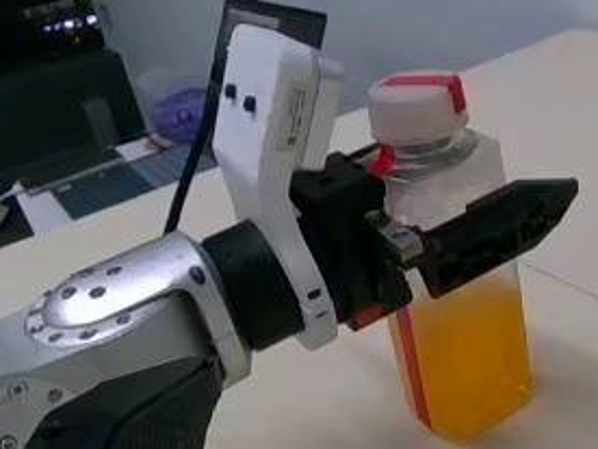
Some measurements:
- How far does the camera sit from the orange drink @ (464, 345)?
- About 353 mm from the camera.
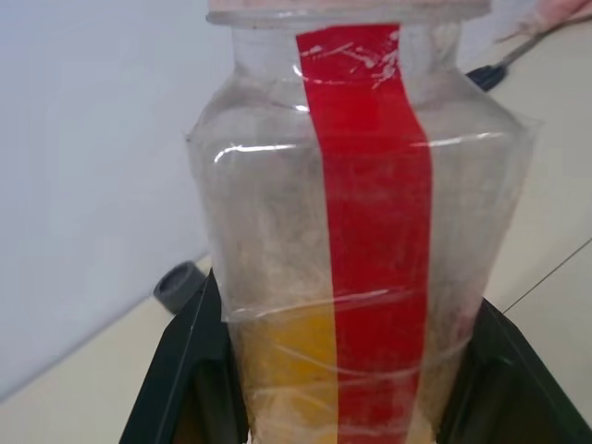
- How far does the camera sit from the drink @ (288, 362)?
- About 59 mm from the camera.
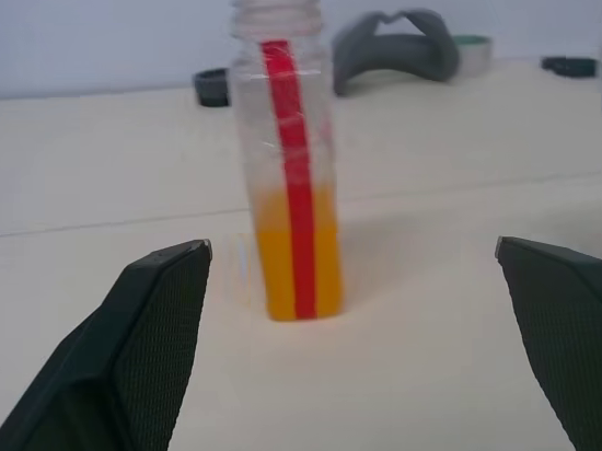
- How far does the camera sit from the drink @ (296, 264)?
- About 209 mm from the camera.
